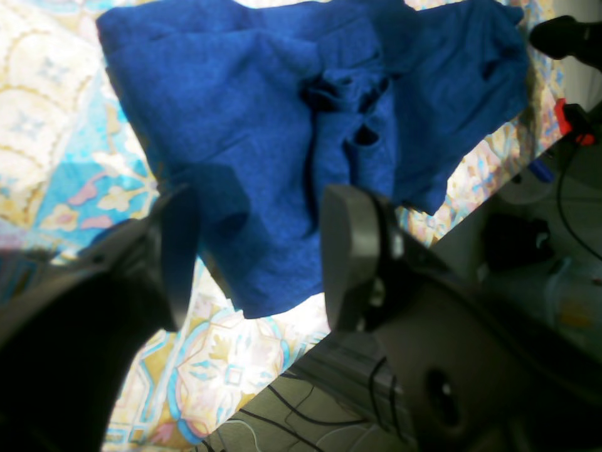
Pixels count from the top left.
[request] Is the T-shirt at (253,125) nearer the camera than the spot at pixel (455,191), or is it the reverse?
[reply] The T-shirt at (253,125)
[request] Give the depth of the spot at pixel (88,71) relative to the camera. (Unit: m)
[reply] 0.159 meters
[request] For the log: distance between the T-shirt at (253,125) and the spot at pixel (455,191) in m?
[reply] 0.298 meters
[request] Compute the depth of the spot at pixel (115,115) in camera coordinates. (Unit: m)
[reply] 0.168 meters
[request] Determine whether the spot at pixel (229,215) is positioned at a distance of less than 0.1 meters from the camera.
[reply] No
[request] Looking at this photo, is the spot at pixel (535,62) farther from the camera than the spot at pixel (377,154)?
[reply] Yes
[request] If I'm looking through this camera, how far away is the spot at pixel (513,32) in m?
[reply] 0.403 meters
